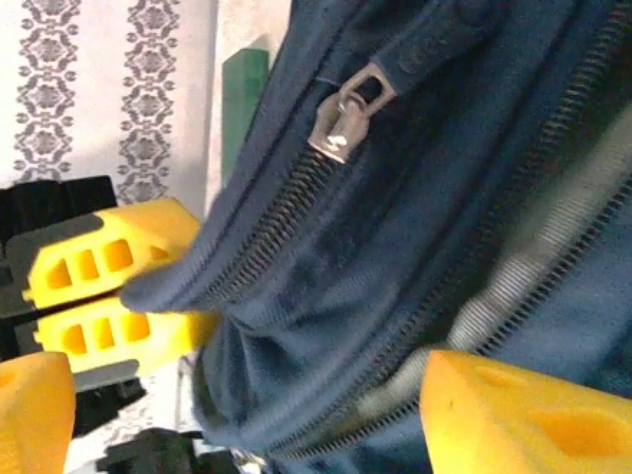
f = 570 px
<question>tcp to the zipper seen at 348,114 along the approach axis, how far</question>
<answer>3.4cm</answer>
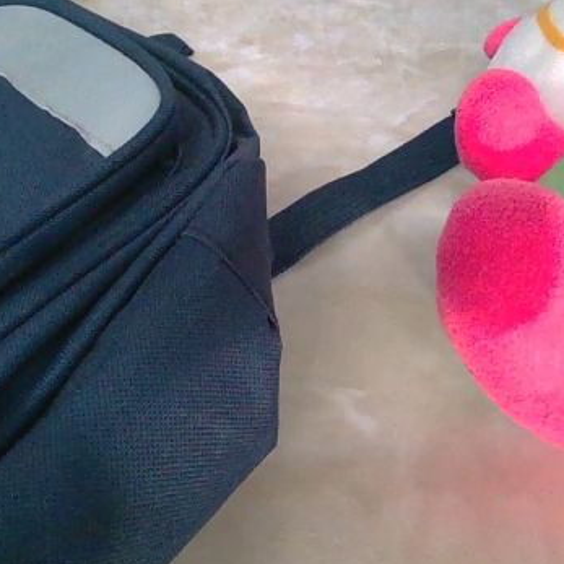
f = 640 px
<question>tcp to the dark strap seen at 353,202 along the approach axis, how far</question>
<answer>17.0cm</answer>
